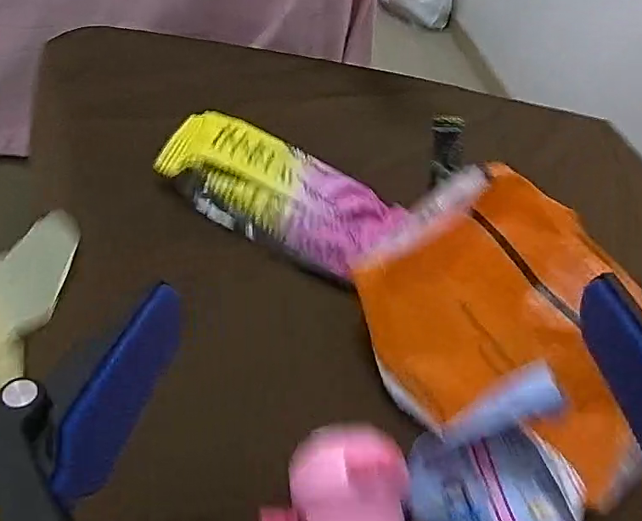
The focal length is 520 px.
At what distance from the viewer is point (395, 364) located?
19.7cm

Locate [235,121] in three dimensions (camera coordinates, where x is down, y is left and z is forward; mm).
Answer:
(-68, 43, 251)

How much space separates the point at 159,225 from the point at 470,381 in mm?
146

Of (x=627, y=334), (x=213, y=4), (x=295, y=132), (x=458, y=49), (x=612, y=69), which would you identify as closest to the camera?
(x=627, y=334)

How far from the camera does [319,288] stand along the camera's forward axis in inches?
9.06

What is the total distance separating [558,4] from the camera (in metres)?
1.14

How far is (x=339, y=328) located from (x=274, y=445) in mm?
62

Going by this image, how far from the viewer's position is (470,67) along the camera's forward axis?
5.081ft

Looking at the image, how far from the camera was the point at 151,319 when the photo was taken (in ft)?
0.33

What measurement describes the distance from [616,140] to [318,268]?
16.41 inches

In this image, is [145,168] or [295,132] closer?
[145,168]

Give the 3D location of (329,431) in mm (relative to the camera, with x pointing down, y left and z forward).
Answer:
(64, -2, 185)

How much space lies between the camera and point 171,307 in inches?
4.43

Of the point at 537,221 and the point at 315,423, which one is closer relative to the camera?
the point at 315,423

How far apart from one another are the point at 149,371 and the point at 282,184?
0.484 feet

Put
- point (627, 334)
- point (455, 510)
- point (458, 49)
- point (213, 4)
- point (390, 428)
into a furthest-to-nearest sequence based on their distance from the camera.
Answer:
point (458, 49) → point (213, 4) → point (390, 428) → point (455, 510) → point (627, 334)

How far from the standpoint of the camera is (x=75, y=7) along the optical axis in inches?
14.14

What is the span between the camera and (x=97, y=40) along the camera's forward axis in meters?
0.30

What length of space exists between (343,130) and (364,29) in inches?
7.99

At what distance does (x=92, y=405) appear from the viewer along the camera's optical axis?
0.257ft

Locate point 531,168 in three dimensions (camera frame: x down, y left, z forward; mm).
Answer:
(-67, -161, 372)

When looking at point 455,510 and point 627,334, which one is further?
point 455,510

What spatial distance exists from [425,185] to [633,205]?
22.1 cm
